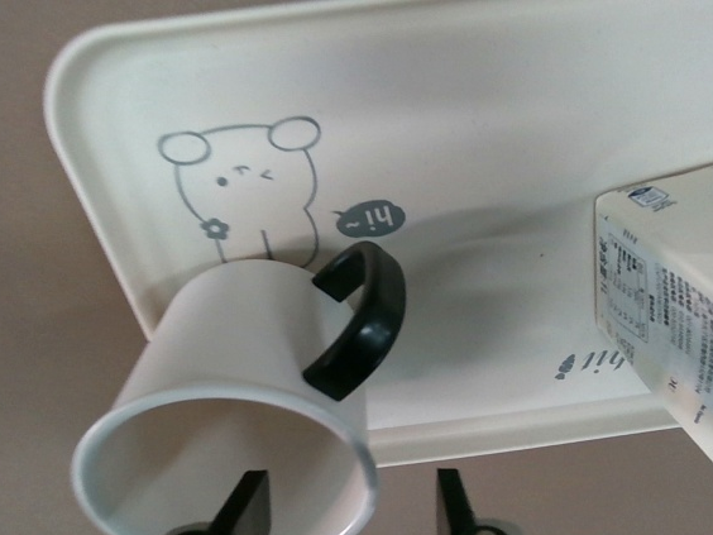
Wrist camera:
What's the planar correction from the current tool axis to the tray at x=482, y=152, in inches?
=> Right 1.9 in, up 4.7 in
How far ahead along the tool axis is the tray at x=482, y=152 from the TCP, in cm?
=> 3.5 cm
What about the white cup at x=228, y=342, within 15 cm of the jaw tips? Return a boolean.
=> True
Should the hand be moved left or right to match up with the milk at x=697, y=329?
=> Right
